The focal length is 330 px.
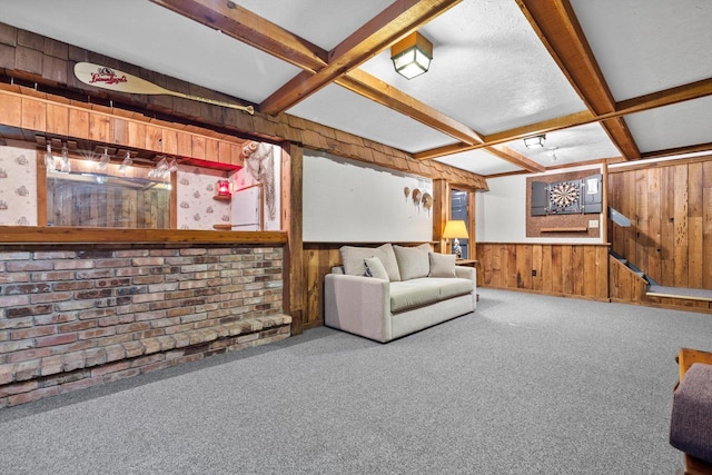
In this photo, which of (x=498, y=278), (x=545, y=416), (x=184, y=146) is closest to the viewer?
(x=545, y=416)

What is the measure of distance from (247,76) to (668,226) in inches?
248

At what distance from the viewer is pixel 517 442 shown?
5.24 feet

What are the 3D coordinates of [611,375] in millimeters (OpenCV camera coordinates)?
(1844, 997, 2354)

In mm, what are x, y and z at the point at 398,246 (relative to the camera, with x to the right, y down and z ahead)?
(596, 124, 4535)

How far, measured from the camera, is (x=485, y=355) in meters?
2.76

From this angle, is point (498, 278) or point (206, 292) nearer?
point (206, 292)

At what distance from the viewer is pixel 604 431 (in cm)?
169

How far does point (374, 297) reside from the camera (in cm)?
313

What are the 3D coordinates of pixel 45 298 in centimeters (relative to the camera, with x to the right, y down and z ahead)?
(-208, 41, 218)

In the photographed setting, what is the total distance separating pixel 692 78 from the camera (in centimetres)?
259

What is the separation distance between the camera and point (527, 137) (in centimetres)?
379

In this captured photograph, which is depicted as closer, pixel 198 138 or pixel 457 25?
pixel 457 25

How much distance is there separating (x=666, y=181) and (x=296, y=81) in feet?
19.2

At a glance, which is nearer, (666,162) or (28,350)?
(28,350)

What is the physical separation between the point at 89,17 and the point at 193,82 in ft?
2.64

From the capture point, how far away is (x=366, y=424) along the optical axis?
1749 mm

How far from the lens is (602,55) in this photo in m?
2.29

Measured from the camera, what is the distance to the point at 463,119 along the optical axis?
3.54m

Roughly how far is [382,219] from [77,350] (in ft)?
11.2

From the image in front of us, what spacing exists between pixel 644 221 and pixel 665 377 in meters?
4.04

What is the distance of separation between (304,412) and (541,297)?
195 inches

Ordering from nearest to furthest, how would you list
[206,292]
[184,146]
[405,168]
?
[206,292]
[184,146]
[405,168]
